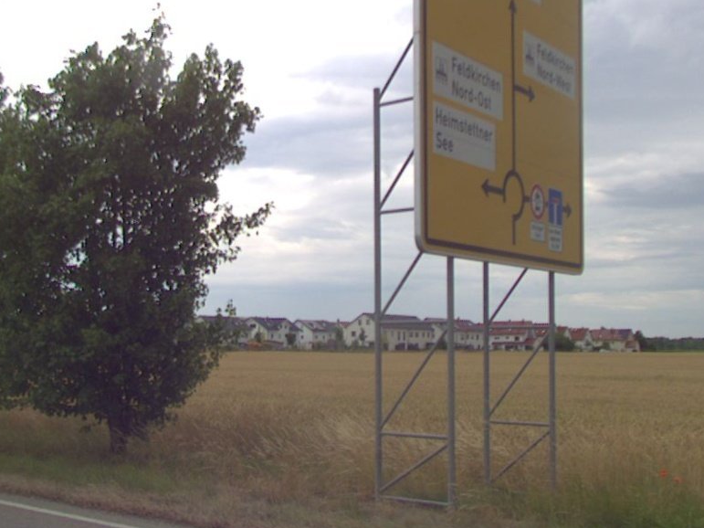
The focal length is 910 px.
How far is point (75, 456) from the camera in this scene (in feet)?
37.3

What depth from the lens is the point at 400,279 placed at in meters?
8.42

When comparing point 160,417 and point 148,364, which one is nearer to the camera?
point 148,364

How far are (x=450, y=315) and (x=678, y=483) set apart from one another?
4159mm

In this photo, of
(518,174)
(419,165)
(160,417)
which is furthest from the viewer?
(160,417)

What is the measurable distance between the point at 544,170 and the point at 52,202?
5618 mm

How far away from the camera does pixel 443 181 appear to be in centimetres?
797

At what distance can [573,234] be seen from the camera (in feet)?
33.7

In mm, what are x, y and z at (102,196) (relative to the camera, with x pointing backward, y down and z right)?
(-10818, -800, -3015)

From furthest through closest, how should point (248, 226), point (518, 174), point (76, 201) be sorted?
point (248, 226) > point (76, 201) > point (518, 174)

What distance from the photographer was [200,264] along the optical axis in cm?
1210

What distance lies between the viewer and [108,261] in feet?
41.8

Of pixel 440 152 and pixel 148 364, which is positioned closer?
pixel 440 152

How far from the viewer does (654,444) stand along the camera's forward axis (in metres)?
12.0

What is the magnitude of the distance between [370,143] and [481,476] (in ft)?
13.6

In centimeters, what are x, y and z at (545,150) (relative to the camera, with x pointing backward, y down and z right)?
(-976, -112, 195)

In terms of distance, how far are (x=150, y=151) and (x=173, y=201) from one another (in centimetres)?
103

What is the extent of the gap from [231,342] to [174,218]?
181 cm

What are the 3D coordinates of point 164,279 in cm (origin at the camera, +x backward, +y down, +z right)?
(-1201, 21, -250)

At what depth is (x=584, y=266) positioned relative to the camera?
1046 centimetres

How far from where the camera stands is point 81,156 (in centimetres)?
1109

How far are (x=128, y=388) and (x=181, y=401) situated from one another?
0.77 meters

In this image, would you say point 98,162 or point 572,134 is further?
point 98,162
